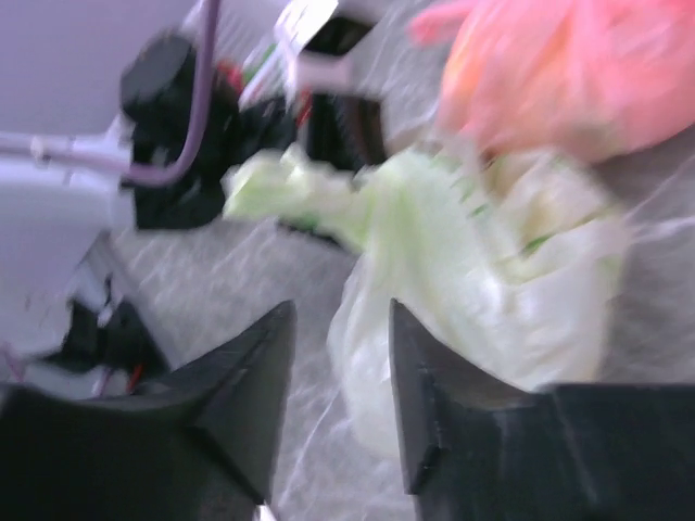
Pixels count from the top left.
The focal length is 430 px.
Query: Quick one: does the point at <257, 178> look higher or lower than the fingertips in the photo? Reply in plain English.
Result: In the photo, the point at <257, 178> appears higher than the fingertips.
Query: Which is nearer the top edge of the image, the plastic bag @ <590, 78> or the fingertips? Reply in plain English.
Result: The plastic bag @ <590, 78> is closer to the top edge than the fingertips.
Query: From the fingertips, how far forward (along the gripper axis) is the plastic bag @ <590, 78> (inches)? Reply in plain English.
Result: About 8.1 inches along the axis.
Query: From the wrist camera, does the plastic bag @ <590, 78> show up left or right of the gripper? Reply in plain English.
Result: Right, as far as I can tell.
